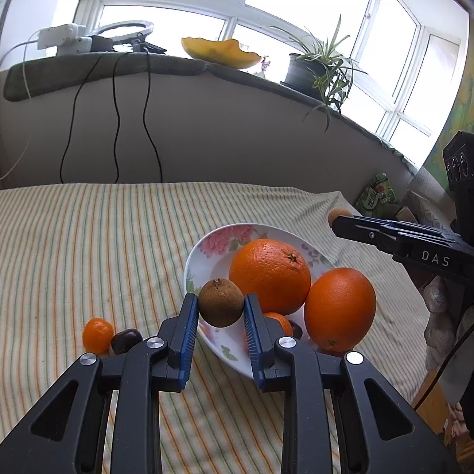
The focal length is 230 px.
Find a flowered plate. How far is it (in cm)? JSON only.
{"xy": [204, 255], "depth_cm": 21.0}
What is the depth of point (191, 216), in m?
0.289
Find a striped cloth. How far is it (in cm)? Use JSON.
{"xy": [80, 237], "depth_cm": 21.3}
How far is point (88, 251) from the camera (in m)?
0.206
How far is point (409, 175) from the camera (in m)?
0.789
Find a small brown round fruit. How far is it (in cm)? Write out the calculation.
Pixel: (221, 303)
Opposite edges: (203, 286), (237, 320)
Size in the image = √((237 − 203)² + (320 − 286)²) = 48 px
Physical size ≈ 2.5 cm
Depth = focal length × physical size ÷ size in the image = 230 × 2.5 ÷ 48 = 12.0 cm
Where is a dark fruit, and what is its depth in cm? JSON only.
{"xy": [126, 340], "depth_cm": 13.9}
